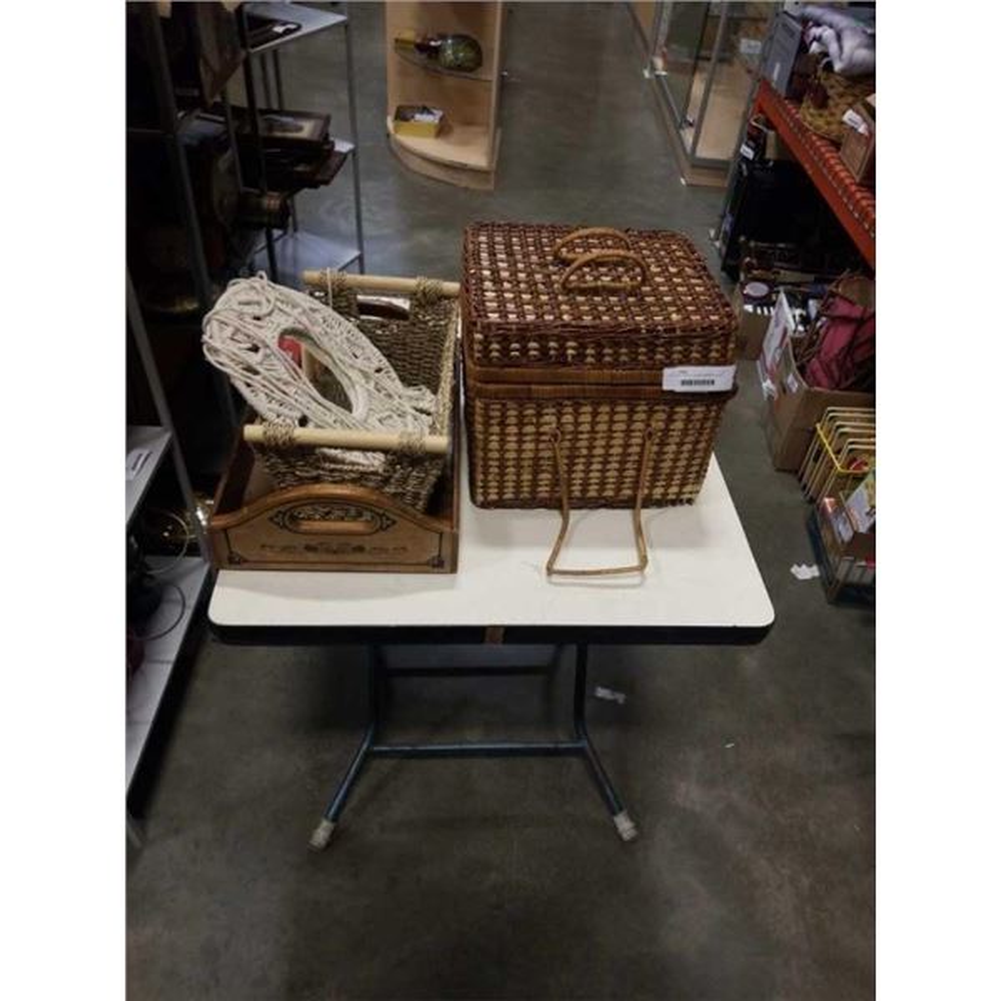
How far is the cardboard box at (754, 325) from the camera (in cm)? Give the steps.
Endpoints: (757, 280), (754, 360)
Real span ≈ 33.5 cm
Apparent span = √((757 − 754)² + (360 − 280)²) = 80 px
Focal length ≈ 730 px
Depth = focal length × real span / apparent span = 730 × 33.5 / 80 = 305.7 cm
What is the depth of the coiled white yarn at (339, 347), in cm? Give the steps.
Endpoints: (226, 288), (429, 436)
Real span ≈ 36.6 cm
Apparent span = √((429 − 226)² + (436 − 288)²) = 251 px
Depth = focal length × real span / apparent span = 730 × 36.6 / 251 = 106.4 cm
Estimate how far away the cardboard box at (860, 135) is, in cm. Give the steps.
Endpoints: (871, 94), (870, 188)
Real span ≈ 30.0 cm
Apparent span = √((871 − 870)² + (188 − 94)²) = 94 px
Depth = focal length × real span / apparent span = 730 × 30.0 / 94 = 233.0 cm
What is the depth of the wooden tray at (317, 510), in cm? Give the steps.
Endpoints: (208, 515), (460, 518)
Real span ≈ 36.4 cm
Apparent span = √((460 − 208)² + (518 − 515)²) = 252 px
Depth = focal length × real span / apparent span = 730 × 36.4 / 252 = 105.4 cm
